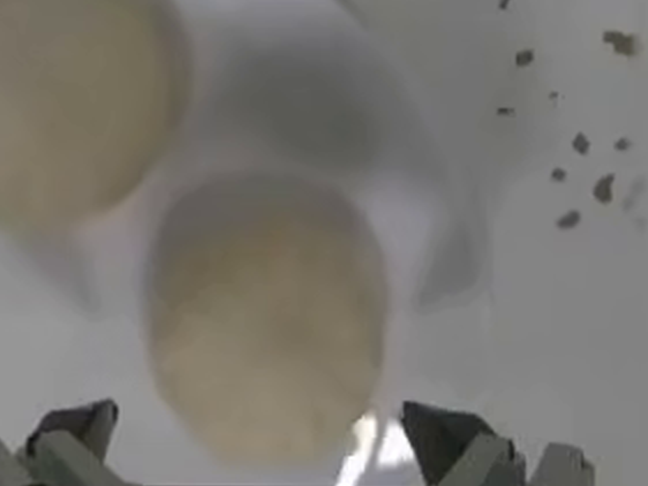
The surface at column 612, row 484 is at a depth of 31.8 cm.
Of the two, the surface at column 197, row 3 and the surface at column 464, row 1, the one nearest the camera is the surface at column 197, row 3.
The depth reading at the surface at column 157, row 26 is 24.2 cm.
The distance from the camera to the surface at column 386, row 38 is 27.5 cm.
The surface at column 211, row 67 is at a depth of 24.9 cm.
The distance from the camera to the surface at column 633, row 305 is 31.3 cm.
